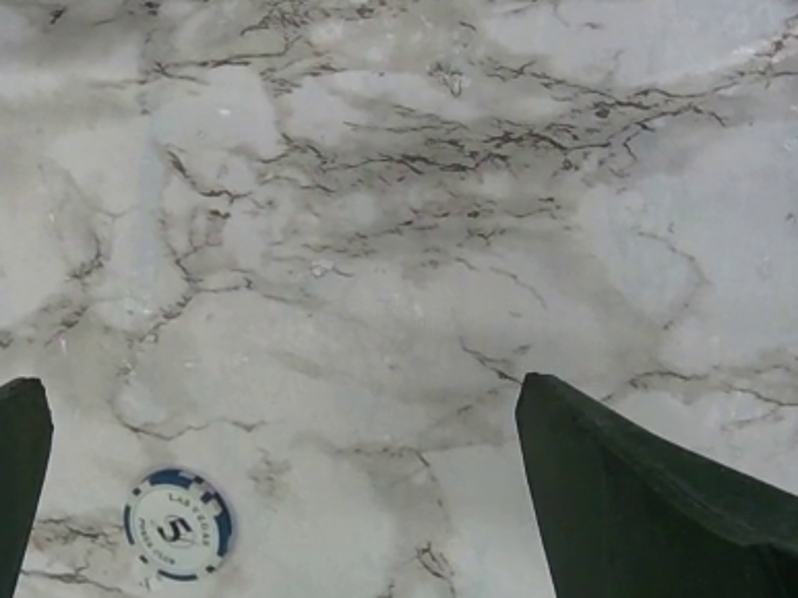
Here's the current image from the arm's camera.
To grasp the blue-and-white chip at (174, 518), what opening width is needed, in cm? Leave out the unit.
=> 4.0
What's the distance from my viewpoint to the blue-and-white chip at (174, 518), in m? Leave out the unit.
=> 0.285
